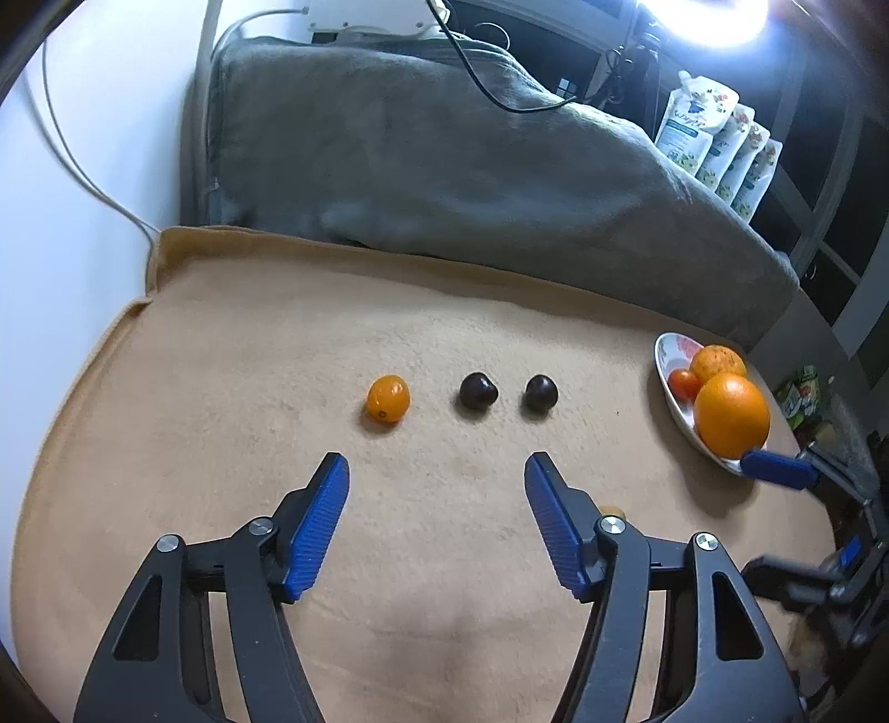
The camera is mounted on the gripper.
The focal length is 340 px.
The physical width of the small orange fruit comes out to 25 millimeters.
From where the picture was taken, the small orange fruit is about 186 millimeters away.
